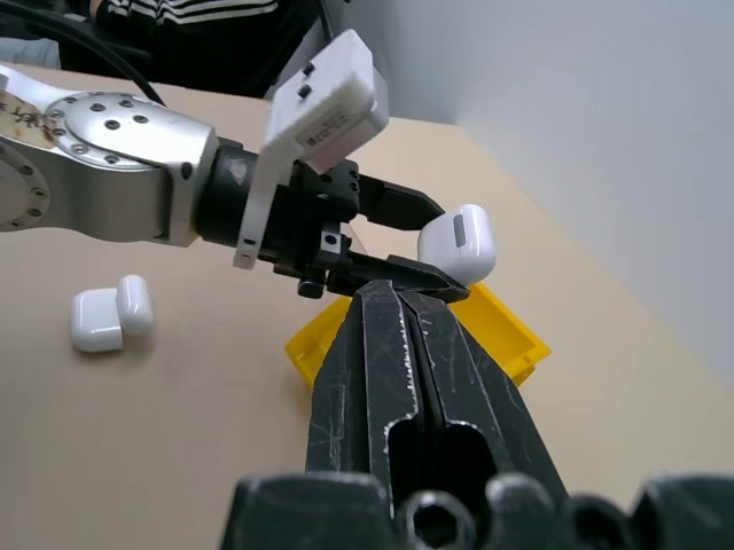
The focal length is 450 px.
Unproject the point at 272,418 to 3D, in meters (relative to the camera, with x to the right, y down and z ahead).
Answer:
(-0.064, 0.103, 0.321)

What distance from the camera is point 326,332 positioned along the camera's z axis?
1.085 ft

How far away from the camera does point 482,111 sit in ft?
2.718

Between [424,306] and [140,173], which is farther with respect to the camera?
[140,173]

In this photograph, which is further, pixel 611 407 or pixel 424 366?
pixel 611 407

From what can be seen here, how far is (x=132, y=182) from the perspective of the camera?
0.188m

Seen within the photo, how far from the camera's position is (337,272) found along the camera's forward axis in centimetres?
20.9

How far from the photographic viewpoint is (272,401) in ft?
1.084

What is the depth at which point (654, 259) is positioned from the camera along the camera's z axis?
0.598 m

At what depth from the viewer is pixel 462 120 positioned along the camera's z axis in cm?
86.8

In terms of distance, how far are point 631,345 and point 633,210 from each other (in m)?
0.197

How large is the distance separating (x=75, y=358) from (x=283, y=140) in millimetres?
241

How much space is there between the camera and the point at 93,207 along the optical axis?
0.635 ft

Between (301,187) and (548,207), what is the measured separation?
0.618 metres

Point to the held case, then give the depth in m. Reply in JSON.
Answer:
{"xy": [455, 242], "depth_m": 0.227}

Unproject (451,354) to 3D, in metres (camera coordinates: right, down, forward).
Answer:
(0.013, 0.012, 0.069)

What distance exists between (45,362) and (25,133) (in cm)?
18.5

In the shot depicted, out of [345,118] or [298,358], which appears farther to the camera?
[298,358]
